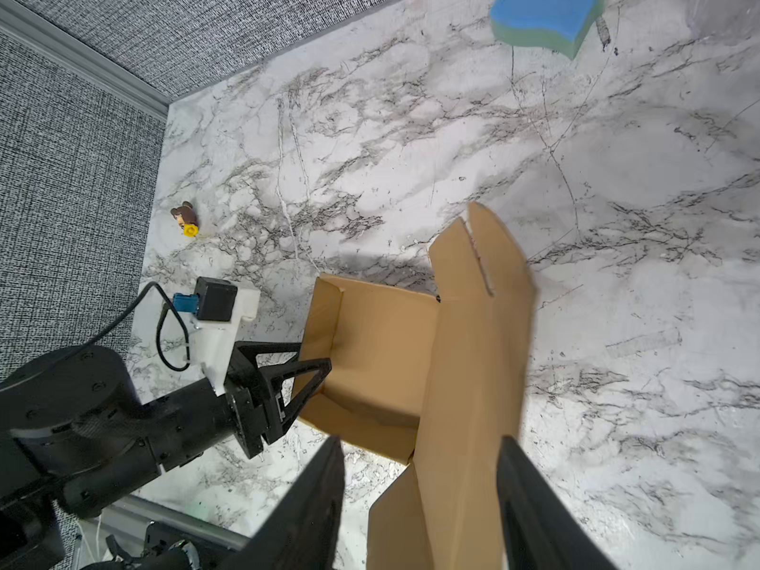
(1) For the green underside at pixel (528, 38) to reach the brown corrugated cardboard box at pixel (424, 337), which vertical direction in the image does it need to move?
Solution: Down
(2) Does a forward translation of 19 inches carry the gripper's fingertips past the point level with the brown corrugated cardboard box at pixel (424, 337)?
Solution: Yes
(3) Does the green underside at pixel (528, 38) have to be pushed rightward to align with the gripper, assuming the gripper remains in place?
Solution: No
